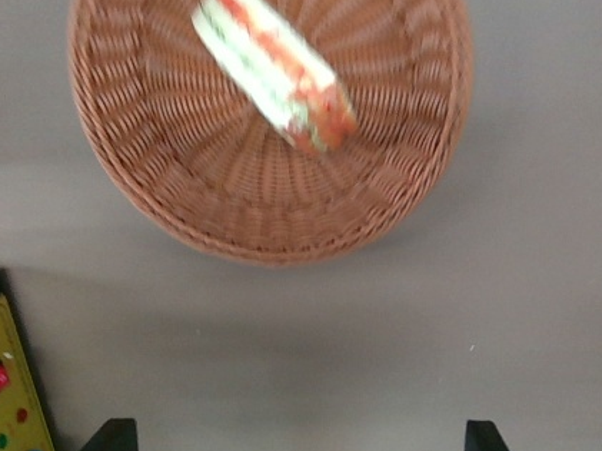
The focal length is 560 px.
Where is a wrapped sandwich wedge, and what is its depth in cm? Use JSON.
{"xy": [275, 60], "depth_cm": 36.2}
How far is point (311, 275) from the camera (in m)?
0.528
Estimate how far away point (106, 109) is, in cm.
42.5
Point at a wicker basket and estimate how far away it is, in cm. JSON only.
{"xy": [145, 173], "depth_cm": 44.7}
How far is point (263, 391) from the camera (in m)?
0.580
